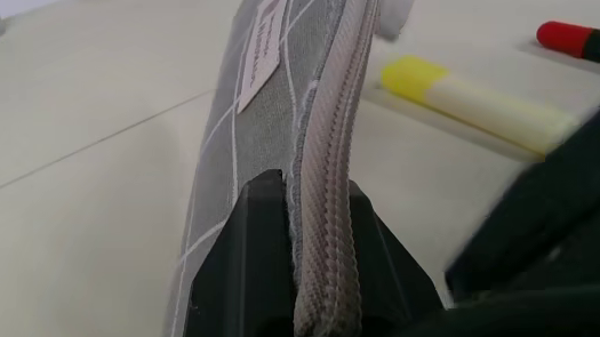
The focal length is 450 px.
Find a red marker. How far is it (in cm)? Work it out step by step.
Pixel: (581, 41)
Opposite edges: (576, 56), (582, 26)
Apparent span = sqrt((582 - 576)^2 + (56 - 26)^2) = 31 px
True span ≈ 1.9 cm
Depth = focal length * true span / apparent span = 450 * 1.9 / 31 = 27.6 cm
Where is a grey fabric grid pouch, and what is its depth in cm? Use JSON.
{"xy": [306, 23], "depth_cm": 12.3}
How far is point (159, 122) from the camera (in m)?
0.290
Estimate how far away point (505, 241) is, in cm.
7.5
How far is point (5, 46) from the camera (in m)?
0.463
